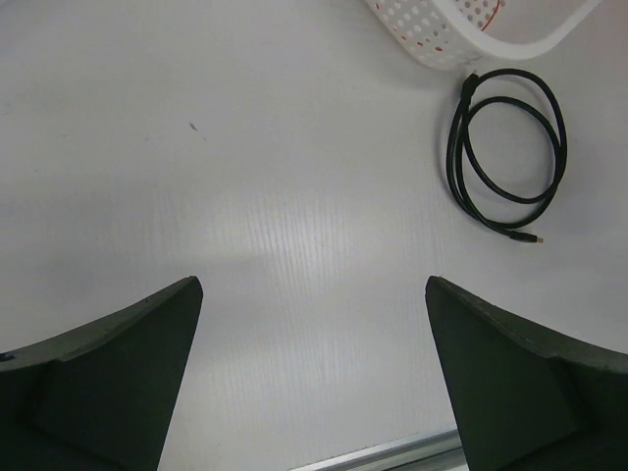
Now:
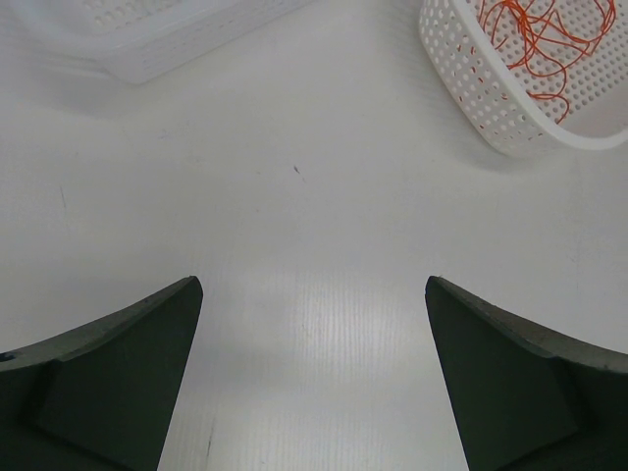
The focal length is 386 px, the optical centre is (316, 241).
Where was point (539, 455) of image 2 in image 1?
on the gripper
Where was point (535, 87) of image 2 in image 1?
out of view
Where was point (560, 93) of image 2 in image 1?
out of view
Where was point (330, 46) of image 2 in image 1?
out of view
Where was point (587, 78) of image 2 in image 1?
out of view
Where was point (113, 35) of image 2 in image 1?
out of view
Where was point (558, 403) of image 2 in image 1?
on the gripper
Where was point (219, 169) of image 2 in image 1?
[96, 143]
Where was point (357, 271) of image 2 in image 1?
[285, 231]
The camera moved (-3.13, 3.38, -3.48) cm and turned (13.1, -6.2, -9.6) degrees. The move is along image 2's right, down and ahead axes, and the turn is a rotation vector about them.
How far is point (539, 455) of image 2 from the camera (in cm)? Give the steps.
Same point in image 1: it moves with the camera, so can't triangulate
Depth by eye ≈ 7.6 cm
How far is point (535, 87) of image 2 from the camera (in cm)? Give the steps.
Same point in image 1: out of view, so can't triangulate
Depth by eye ≈ 40.4 cm
